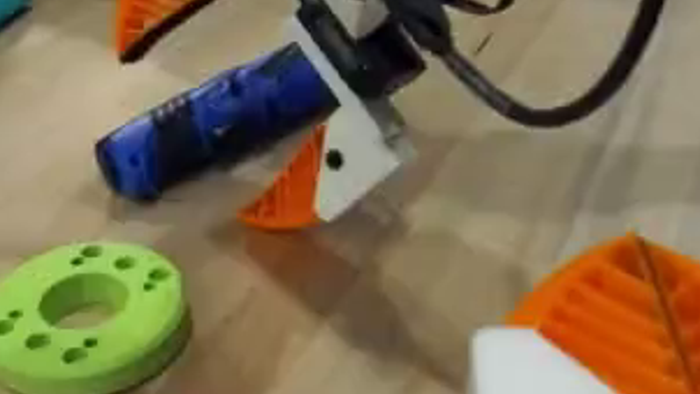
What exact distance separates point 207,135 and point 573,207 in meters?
0.219

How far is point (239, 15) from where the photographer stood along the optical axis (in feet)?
2.284

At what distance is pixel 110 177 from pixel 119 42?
74mm

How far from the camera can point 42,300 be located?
1.293ft

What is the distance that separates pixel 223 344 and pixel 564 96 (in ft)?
1.084

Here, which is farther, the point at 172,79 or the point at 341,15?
the point at 172,79

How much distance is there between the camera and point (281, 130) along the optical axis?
54.1cm

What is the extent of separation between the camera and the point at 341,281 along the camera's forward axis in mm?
436

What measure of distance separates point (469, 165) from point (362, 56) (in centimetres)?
14.9

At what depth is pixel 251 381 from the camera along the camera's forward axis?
1.247ft

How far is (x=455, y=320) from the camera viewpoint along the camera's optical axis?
415 millimetres

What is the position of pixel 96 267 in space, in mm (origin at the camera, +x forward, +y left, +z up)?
(411, 118, -34)

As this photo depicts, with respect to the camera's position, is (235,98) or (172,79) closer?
(235,98)

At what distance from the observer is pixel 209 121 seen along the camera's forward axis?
49.9 cm

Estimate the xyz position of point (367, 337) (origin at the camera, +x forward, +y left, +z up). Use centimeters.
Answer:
(40.4, -0.9, -6.7)

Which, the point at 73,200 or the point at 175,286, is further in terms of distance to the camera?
the point at 73,200

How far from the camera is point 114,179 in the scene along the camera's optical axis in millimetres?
482

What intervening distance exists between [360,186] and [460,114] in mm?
171

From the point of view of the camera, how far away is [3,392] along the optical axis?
0.374 meters

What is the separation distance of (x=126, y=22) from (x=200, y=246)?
12.7 cm

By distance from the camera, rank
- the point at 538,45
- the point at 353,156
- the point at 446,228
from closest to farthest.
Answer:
the point at 353,156
the point at 446,228
the point at 538,45

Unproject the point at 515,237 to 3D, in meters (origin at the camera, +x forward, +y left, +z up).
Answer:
(0.471, -0.094, -0.023)

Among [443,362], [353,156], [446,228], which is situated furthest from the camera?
[446,228]
